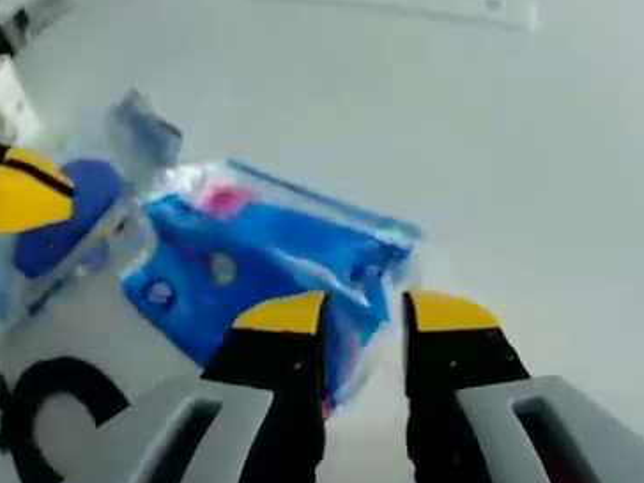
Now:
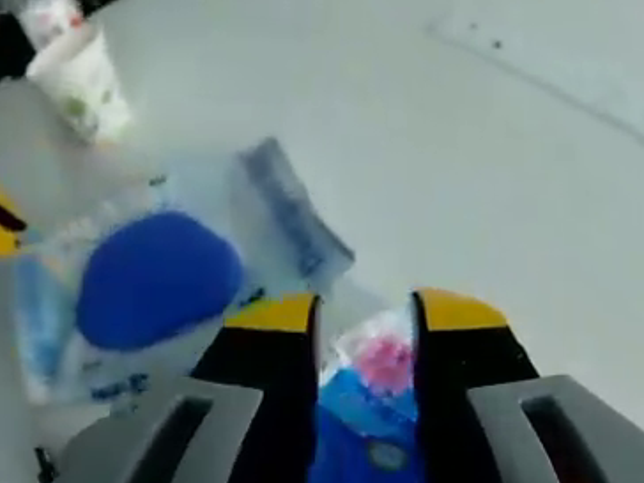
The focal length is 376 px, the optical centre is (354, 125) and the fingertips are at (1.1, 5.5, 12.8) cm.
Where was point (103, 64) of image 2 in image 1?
[13, 84]
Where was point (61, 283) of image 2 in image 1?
[4, 245]
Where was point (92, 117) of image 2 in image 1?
[11, 128]
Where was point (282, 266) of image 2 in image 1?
[143, 163]
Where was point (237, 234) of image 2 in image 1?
[115, 155]
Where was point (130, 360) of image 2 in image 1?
[53, 273]
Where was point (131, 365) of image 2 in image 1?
[54, 276]
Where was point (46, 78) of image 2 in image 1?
out of view
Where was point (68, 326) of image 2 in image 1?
[10, 271]
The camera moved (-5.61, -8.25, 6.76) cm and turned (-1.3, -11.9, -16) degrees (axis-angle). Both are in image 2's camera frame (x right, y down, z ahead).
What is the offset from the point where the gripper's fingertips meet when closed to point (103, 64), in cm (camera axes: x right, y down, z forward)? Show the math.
In image 1: (13, 84)
Lens distortion: too large to triangulate
Depth: about 23.5 cm
Right of the camera: about -19.0 cm
Down from the camera: about -4.6 cm
Offset = (right, down, depth) - fingertips = (-19.0, -4.6, 23.5) - (1.1, 5.5, 12.8) = (-20.1, -10.1, 10.7) cm
Between the fingers? no
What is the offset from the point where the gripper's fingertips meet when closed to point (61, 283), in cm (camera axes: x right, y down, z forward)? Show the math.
In image 1: (4, 245)
Lens distortion: too large to triangulate
Depth: about 16.4 cm
Right of the camera: about -18.3 cm
Down from the camera: about 9.9 cm
Offset = (right, down, depth) - fingertips = (-18.3, 9.9, 16.4) - (1.1, 5.5, 12.8) = (-19.4, 4.4, 3.6) cm
Between the fingers? no
